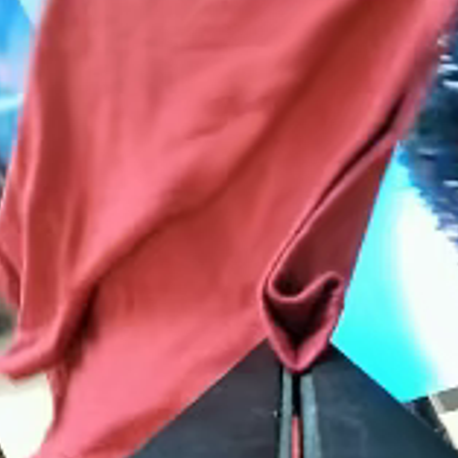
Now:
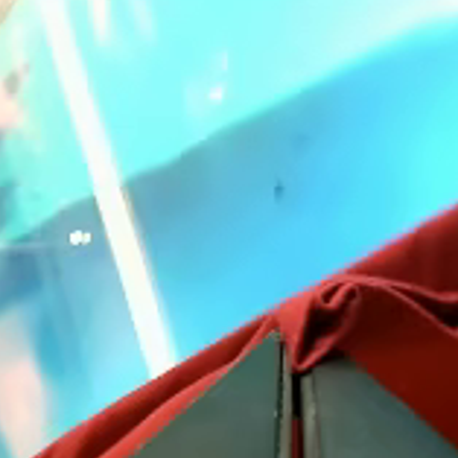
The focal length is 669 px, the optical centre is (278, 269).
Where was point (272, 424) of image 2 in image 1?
on the gripper
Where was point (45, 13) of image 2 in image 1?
out of view
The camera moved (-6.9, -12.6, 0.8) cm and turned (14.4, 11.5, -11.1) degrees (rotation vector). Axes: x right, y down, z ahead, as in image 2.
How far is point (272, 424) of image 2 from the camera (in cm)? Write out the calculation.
Match in image 1: it moves with the camera, so can't triangulate
Estimated depth ≈ 11.4 cm
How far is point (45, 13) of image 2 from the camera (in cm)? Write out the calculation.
Match in image 1: out of view, so can't triangulate
Estimated depth ≈ 43.5 cm
